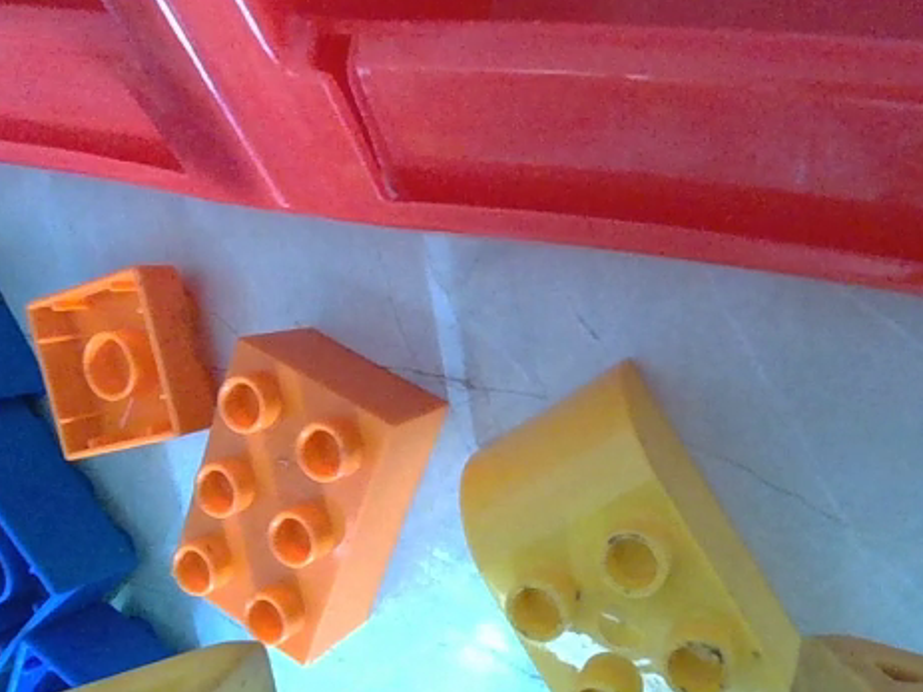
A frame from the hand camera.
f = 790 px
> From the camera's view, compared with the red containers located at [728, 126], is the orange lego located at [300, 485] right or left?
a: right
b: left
b
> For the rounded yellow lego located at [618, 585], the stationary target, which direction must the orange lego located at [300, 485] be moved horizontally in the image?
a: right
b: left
a
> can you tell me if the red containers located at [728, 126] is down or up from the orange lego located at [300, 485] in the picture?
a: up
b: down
a
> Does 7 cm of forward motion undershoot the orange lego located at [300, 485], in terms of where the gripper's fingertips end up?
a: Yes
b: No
b
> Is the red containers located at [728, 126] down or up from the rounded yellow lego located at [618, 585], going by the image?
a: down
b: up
b
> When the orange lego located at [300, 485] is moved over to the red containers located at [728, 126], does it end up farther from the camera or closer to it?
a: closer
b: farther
a
